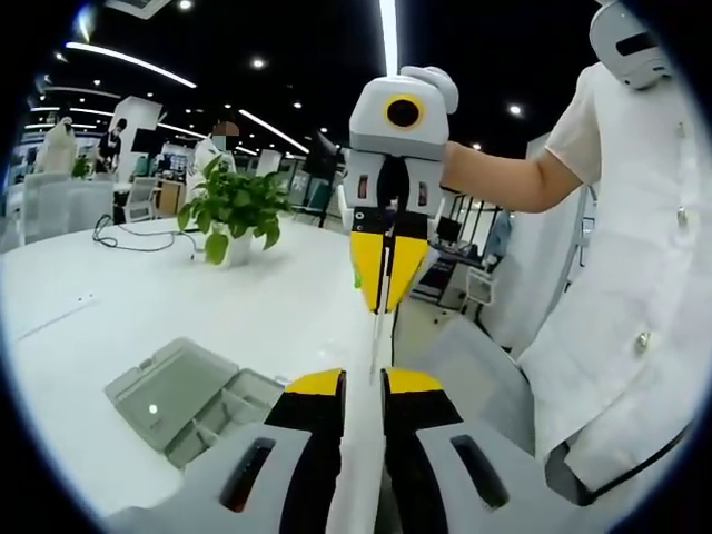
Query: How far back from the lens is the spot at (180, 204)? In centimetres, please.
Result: 340.0cm
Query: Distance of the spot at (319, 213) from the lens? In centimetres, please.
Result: 205.7cm
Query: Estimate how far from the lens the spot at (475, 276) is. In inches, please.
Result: 91.5in
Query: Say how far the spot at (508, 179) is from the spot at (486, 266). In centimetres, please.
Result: 273.2cm
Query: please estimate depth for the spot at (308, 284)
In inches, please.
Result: 26.7in
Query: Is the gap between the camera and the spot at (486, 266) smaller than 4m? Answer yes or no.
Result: yes
